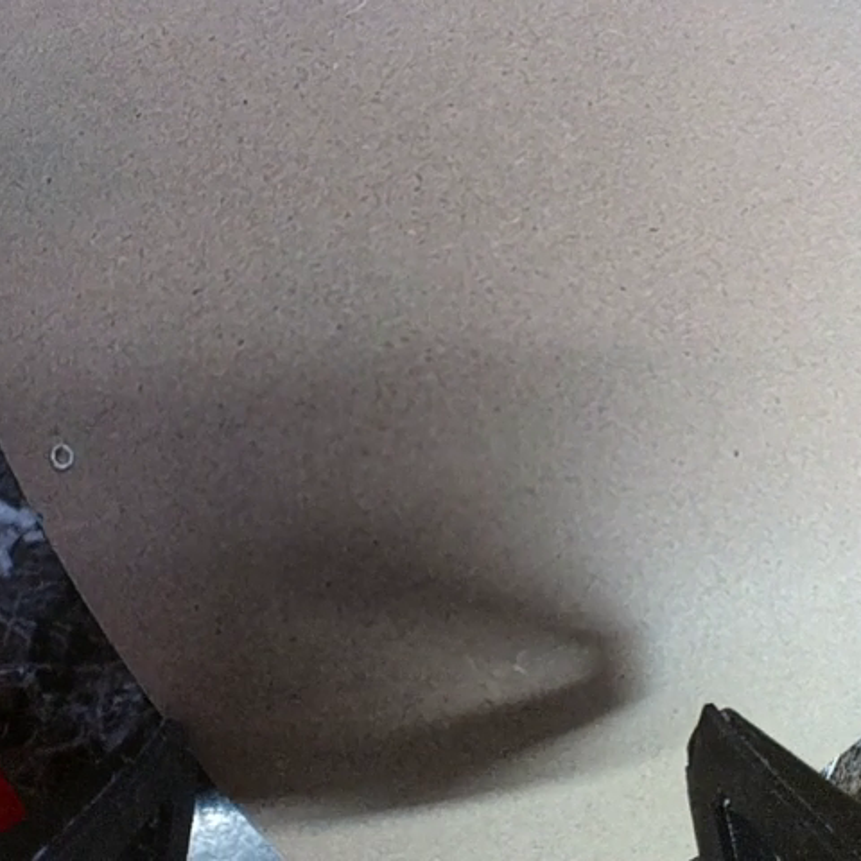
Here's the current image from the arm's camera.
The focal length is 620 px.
[INFO] lateral gap to the brown backing board at pixel 526,372 (mm; positive means right): 13
[INFO] the brown backing board at pixel 526,372 depth (mm): 96
